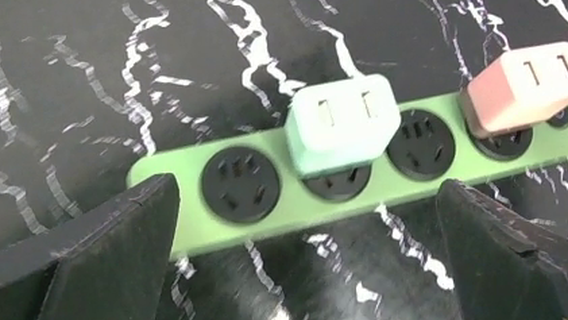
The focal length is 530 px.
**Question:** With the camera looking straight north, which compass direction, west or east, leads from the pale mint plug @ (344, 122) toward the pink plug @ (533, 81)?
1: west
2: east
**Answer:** 2

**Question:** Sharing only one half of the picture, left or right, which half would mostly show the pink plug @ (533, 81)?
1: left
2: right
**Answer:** 2

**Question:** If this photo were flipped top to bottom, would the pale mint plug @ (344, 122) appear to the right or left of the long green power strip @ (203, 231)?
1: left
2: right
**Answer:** 2

